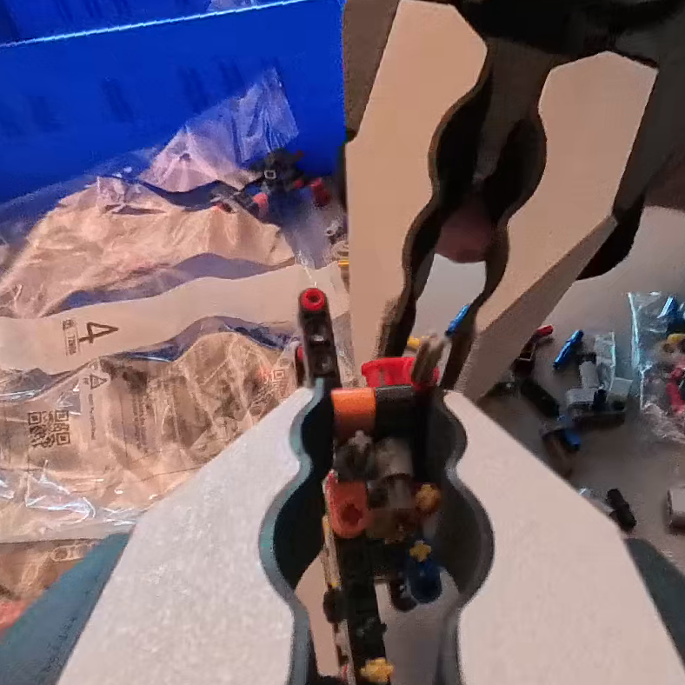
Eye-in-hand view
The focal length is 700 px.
### Identify whichever of point (276, 335) and point (414, 379) lies farther from the camera.
point (276, 335)

### How far away from the viewer does point (635, 381) sit?
11.7 inches

### Which sits in front relative to the camera, point (291, 570) or point (169, 422)?
point (291, 570)

### Is point (42, 226) more in the foreground than point (184, 8)? Write 1 for yes and 0 for no.
1

### What's the spatial distance between point (42, 226) and point (184, 8)?
10.9 inches

